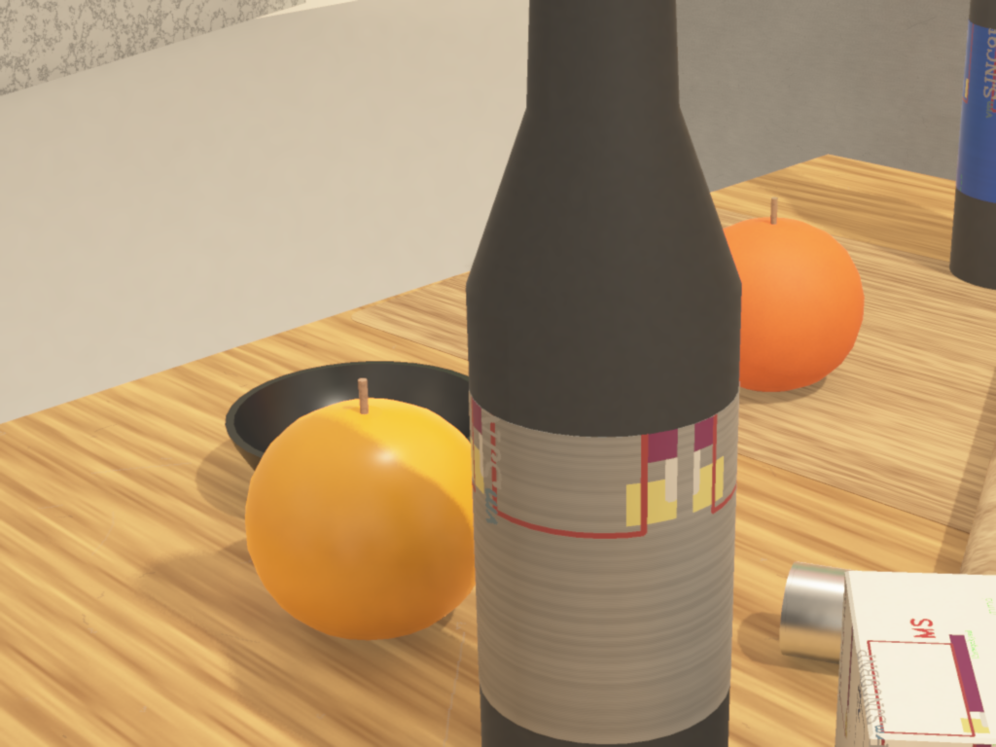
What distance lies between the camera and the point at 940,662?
1.153 ft

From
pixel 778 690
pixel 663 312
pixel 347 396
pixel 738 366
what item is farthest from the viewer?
pixel 347 396

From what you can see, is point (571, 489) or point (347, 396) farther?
point (347, 396)

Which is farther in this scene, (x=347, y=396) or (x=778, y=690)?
(x=347, y=396)

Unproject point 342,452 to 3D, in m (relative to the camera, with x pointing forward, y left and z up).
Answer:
(0.473, 0.043, -0.022)

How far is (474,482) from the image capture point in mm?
383

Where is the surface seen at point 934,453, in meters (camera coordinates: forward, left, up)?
(0.609, -0.155, -0.029)

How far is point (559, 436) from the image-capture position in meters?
0.355

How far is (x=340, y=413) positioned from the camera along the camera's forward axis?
0.489m

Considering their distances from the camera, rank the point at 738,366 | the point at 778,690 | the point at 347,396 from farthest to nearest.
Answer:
the point at 347,396 > the point at 778,690 > the point at 738,366

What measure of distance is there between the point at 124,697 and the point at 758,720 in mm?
175

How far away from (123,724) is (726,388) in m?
0.203

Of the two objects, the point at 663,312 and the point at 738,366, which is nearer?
the point at 663,312

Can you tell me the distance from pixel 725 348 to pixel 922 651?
0.075 meters

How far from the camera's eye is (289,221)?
3609 millimetres

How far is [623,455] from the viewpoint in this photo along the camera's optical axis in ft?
1.164

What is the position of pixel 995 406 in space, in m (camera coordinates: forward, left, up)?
(0.646, -0.188, -0.012)

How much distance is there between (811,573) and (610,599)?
0.127m

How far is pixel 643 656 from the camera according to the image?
374 millimetres

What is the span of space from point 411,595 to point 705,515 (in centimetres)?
12.9

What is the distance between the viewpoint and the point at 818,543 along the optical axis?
21.66 inches

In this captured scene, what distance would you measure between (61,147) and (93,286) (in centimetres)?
110.5

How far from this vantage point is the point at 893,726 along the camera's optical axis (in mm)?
331
